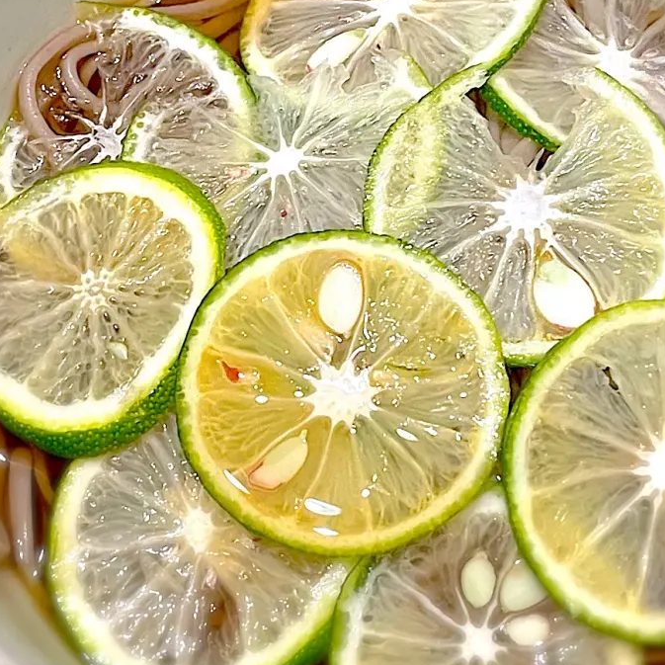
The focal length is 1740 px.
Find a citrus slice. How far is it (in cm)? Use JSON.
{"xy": [340, 394], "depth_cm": 21.0}
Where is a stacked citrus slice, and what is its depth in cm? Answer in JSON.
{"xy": [539, 208], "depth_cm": 22.7}
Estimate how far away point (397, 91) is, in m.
0.238
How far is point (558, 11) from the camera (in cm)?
24.6
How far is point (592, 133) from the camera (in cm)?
23.1
